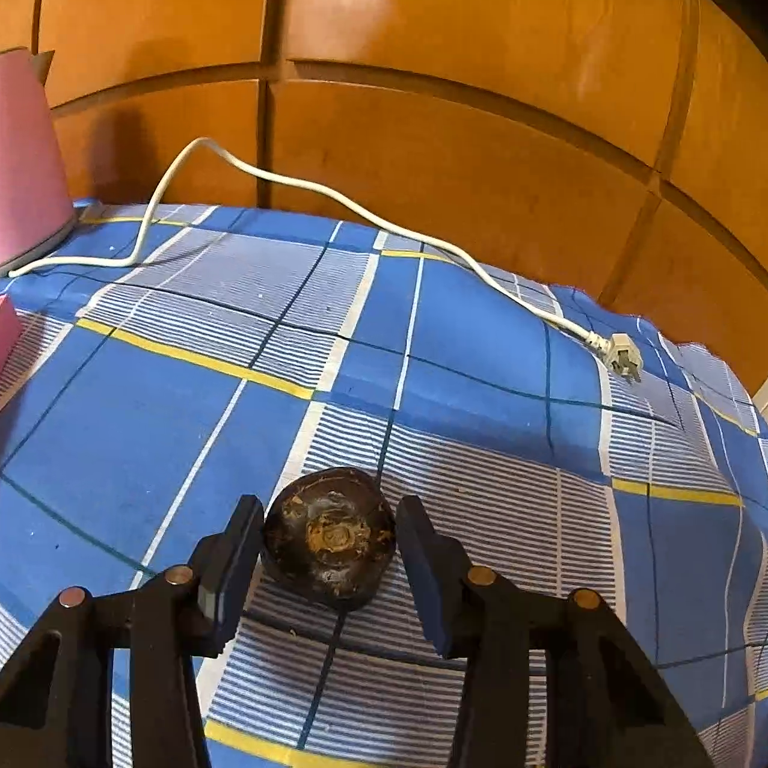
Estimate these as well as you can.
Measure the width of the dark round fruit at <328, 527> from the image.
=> About 1.7 in.
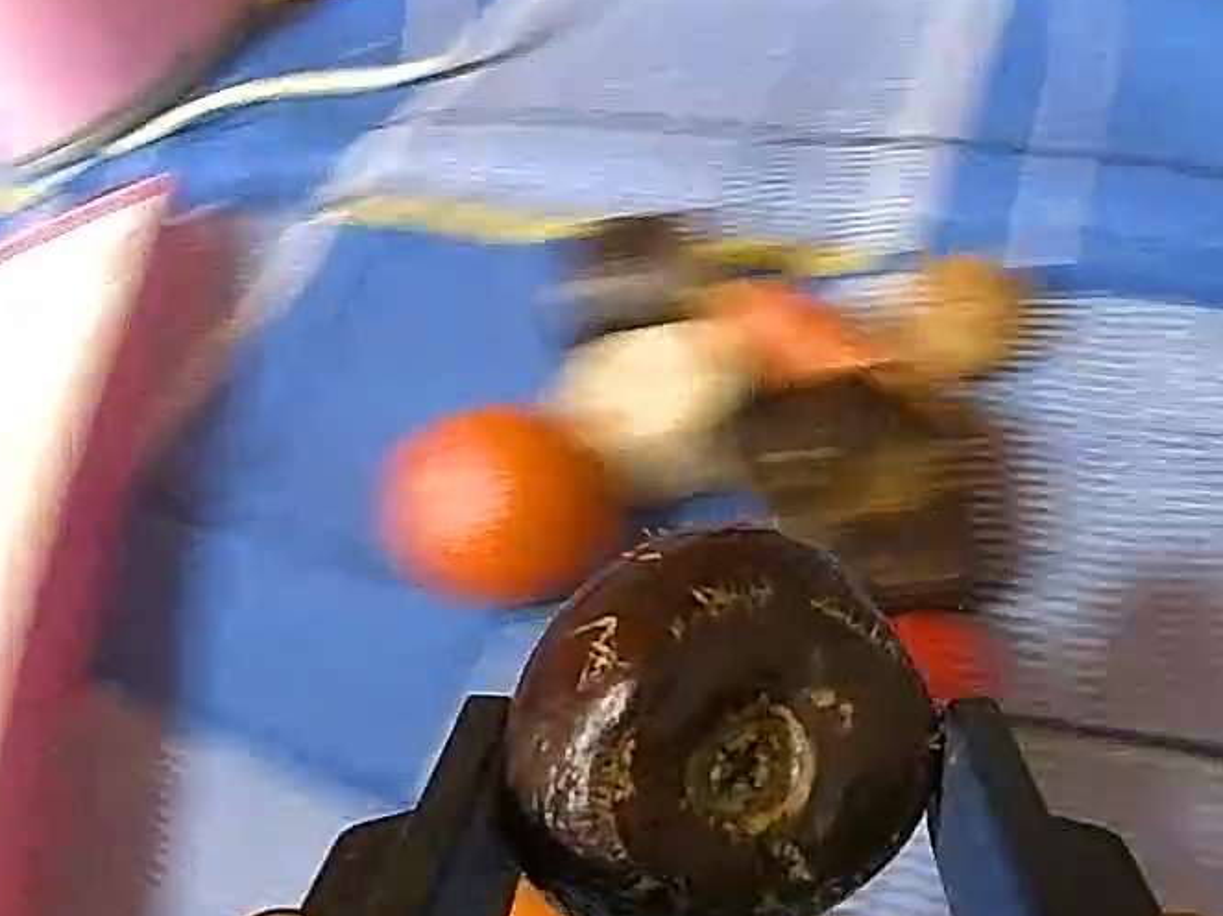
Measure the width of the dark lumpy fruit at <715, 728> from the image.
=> About 1.7 in.
